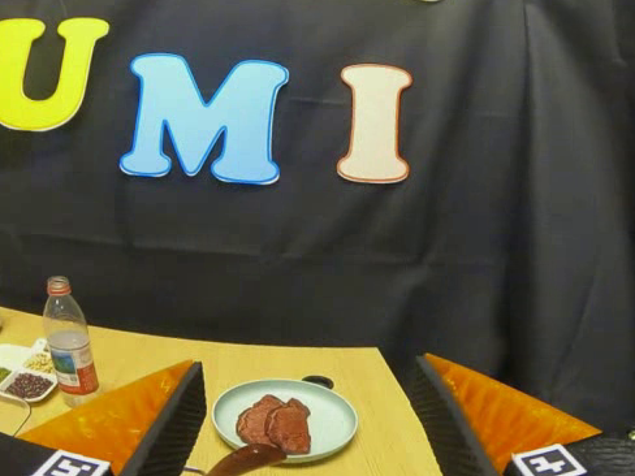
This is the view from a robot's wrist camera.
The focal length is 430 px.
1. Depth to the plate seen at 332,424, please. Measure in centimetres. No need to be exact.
53
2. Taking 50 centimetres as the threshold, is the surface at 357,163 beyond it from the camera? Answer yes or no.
Yes.
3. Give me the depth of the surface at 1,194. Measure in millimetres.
815
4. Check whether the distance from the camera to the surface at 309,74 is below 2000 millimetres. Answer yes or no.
Yes.
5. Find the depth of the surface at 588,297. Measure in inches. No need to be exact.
27
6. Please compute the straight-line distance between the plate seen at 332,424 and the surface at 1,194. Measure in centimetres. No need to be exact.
94
